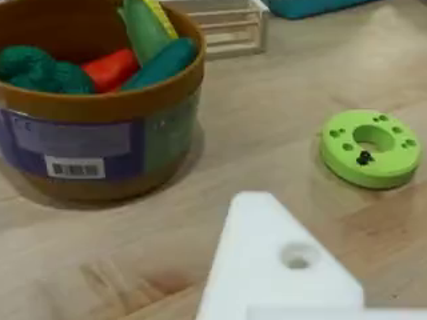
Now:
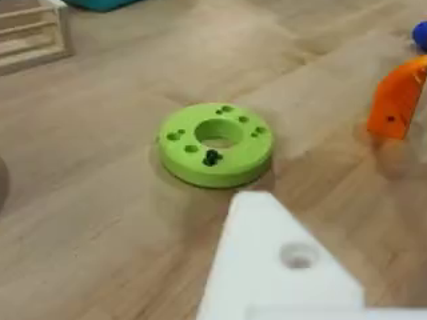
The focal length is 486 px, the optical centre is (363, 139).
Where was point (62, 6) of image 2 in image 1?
[265, 10]
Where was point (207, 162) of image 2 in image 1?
[360, 161]
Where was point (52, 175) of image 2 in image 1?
[235, 147]
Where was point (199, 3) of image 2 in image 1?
[372, 22]
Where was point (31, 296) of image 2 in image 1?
[206, 240]
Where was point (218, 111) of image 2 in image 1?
[375, 118]
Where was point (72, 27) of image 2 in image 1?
[269, 28]
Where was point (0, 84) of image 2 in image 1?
[208, 67]
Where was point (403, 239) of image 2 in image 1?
out of view
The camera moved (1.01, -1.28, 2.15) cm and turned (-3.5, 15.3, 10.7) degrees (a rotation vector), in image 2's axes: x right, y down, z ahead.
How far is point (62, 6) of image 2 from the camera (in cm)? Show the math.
In image 1: (265, 10)
Lens distortion: small
Without the rotation = (265, 10) rotated by (3.5, -15.3, -10.7) degrees = (87, -2)
Disparity in x = 87 − 62 = 25 px
Pixels from centre = 87 − 363 = -276 px
Depth = (focal length × move right − pixels from centre × move ahead) / disparity = (486 × 1.01 − (-276) × 2.15) / 25 = (490.86 − (-593.4)) / 25 = 1084.26 / 25 = 43.4 cm
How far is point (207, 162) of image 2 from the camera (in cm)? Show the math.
In image 1: (360, 161)
Lens distortion: small
Without the rotation = (360, 161) rotated by (3.5, -15.3, -10.7) degrees = (229, 144)
Disparity in x = 229 − 207 = 22 px
Pixels from centre = 229 − 363 = -134 px
Depth = (focal length × move right − pixels from centre × move ahead) / disparity = (486 × 1.01 − (-134) × 2.15) / 22 = (490.86 − (-288.1)) / 22 = 778.96 / 22 = 35.4 cm
